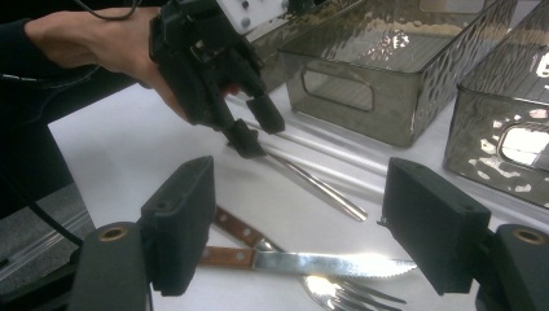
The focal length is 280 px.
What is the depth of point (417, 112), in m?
0.236
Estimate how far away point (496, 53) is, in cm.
21.5
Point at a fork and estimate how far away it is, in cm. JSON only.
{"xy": [339, 294], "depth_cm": 17.6}
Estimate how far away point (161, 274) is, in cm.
6.9
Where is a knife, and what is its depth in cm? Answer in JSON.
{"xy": [303, 263], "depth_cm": 19.1}
